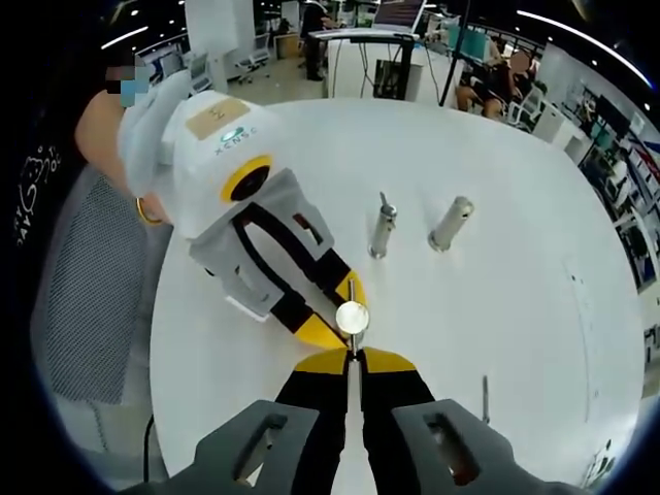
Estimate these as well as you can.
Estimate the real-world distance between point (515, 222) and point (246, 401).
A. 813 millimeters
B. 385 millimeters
B
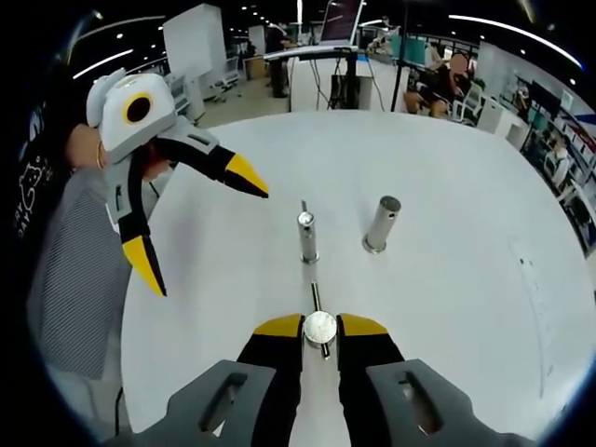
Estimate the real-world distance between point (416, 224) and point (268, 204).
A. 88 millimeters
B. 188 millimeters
B
